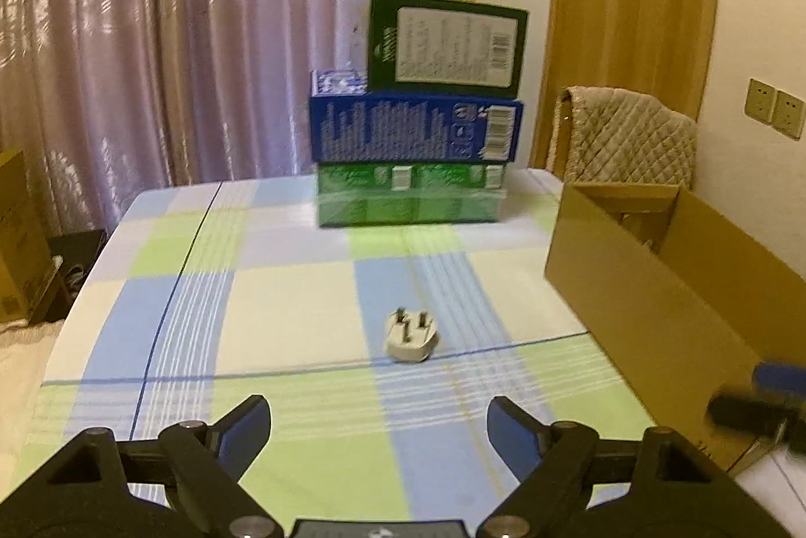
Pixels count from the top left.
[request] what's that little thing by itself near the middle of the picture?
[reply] it's a whitish plug adapter with its three prongs pointing up.
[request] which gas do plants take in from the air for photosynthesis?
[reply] carbon dioxide
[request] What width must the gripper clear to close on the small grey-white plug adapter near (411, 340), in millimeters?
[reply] 47 millimetres
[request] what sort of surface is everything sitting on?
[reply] a table with a checked cloth
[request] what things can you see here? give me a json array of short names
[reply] ["plug adapter", "open cardboard box", "green box", "blue box", "dark green box", "checked tablecloth", "table", "curtains", "chair with quilted cover", "wall sockets", "gripper"]
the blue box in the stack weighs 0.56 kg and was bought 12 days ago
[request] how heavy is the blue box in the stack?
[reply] 0.56 kg
